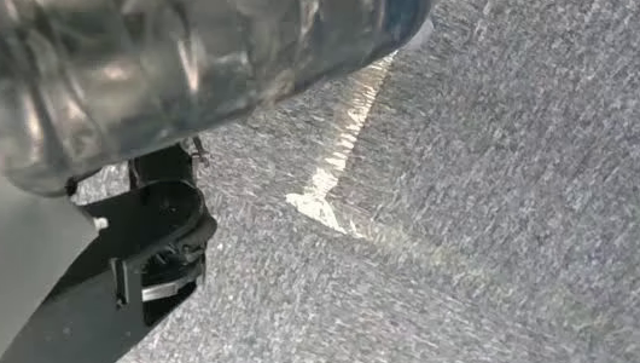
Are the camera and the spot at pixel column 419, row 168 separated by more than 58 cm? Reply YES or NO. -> NO
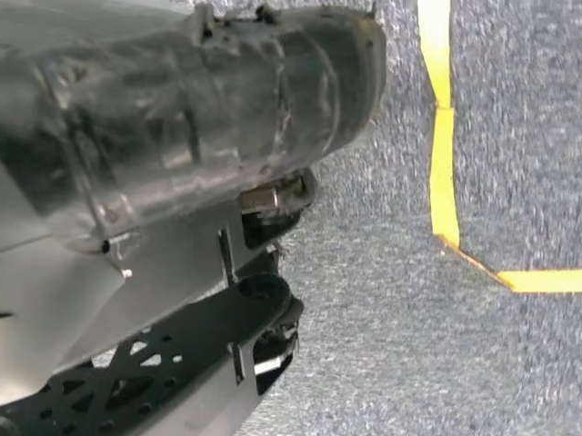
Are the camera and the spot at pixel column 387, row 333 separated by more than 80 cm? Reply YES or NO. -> NO
